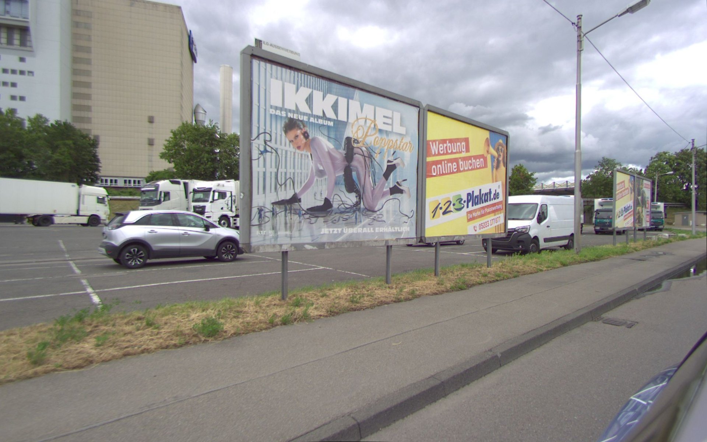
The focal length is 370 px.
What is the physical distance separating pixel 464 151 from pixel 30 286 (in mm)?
9387

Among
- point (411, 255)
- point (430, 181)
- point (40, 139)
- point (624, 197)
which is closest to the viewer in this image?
point (430, 181)

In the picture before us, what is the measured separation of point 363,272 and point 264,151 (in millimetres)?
5116

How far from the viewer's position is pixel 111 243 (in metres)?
9.57

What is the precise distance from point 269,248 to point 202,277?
401 centimetres

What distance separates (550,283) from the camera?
7.80 metres

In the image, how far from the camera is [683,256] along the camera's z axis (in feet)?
46.0

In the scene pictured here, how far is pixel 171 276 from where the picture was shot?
27.5 ft

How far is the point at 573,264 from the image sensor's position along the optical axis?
35.3 ft

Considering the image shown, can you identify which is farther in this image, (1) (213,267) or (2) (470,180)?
(1) (213,267)

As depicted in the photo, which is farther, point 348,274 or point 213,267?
point 213,267

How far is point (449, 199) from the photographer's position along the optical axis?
811 centimetres

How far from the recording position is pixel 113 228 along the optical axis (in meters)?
9.81

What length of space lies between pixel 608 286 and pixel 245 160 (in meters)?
7.57

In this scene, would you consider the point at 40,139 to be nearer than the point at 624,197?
No

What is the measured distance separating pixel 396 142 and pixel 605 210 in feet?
135

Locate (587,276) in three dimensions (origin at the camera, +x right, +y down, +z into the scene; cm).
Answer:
(575, 137, 878)

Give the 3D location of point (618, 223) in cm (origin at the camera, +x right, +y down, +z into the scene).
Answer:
(1223, 31, 1661)

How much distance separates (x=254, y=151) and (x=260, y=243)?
125 centimetres

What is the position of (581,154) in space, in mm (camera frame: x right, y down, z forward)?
(8303, -2131, 13026)

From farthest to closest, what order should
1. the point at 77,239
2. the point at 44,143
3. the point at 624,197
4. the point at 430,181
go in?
the point at 44,143 → the point at 77,239 → the point at 624,197 → the point at 430,181

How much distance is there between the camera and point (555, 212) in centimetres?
1539

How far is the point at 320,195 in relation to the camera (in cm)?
588
